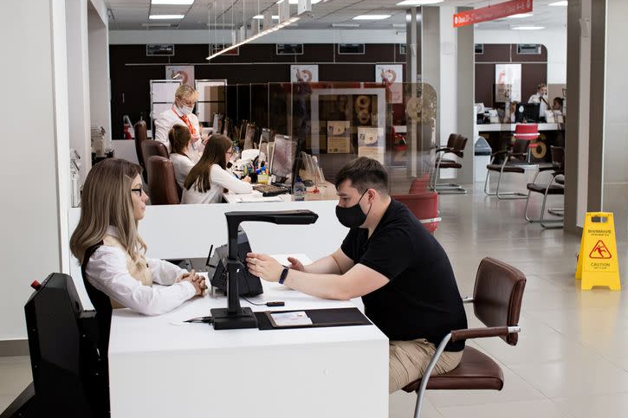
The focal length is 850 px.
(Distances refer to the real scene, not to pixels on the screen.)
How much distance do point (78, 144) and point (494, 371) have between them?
6815 mm

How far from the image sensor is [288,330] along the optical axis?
9.11ft

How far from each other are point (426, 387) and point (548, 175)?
43.3 ft

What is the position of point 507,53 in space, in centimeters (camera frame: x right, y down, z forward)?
(504, -407, 2228)

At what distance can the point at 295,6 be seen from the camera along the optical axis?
15.4 metres

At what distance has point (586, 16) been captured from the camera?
891 cm

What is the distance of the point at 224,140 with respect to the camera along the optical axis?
20.7 ft

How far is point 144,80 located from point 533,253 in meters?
14.9

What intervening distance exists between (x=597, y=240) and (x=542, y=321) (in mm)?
1299

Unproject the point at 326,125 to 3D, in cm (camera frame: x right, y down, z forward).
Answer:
(11, -68, 695)

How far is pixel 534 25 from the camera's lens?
20.2 metres

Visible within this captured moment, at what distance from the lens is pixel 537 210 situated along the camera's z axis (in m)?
11.2

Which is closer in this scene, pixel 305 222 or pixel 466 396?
pixel 305 222

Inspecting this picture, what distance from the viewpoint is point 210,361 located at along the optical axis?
2.58m

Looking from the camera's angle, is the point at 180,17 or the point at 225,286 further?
the point at 180,17

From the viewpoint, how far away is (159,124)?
9.91 metres

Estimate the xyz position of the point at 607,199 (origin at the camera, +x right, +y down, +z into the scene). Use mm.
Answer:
(2951, -96, 8578)

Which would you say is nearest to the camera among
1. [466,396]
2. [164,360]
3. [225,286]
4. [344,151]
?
[164,360]

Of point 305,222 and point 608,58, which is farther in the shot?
point 608,58

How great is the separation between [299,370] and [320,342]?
112 mm

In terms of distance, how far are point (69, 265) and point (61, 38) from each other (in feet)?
4.56

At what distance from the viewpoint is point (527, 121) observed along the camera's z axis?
16954mm

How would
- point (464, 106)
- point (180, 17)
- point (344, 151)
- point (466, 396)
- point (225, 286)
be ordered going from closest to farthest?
point (225, 286) → point (466, 396) → point (344, 151) → point (464, 106) → point (180, 17)
